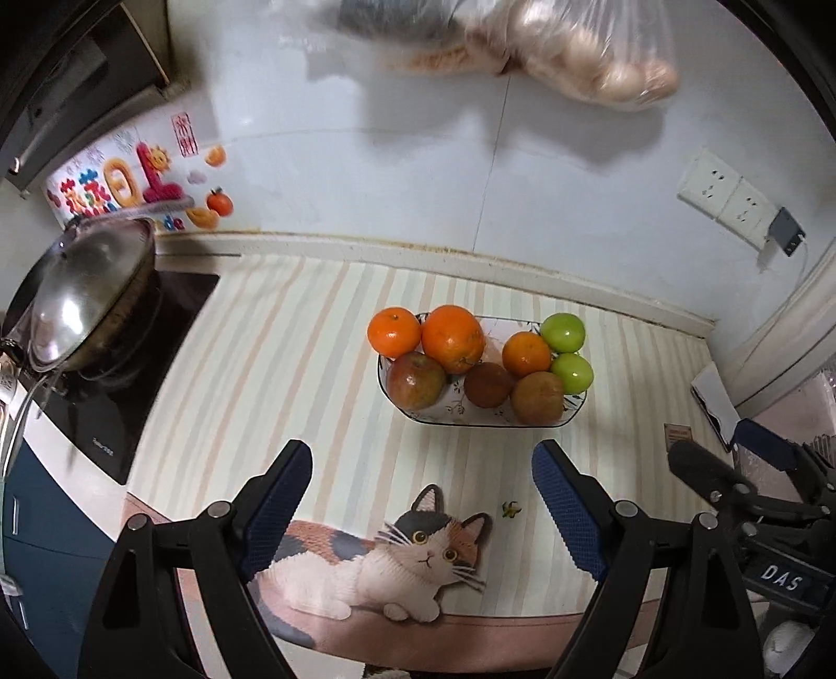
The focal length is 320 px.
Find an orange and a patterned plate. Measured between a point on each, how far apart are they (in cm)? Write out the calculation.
Orange: pixel (393, 333), depth ≈ 36.2 cm
Patterned plate: pixel (454, 411), depth ≈ 38.4 cm
Difference in the image plane ≈ 11.7 cm
Depth difference = 38.4 - 36.2 = 2.2 cm
Straight-line distance = √(difference in the image plane² + depth difference²) = √(11.7² + 2.2²) = 11.9 cm
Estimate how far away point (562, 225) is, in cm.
40.3
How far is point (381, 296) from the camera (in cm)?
48.5
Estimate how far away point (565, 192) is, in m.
0.36
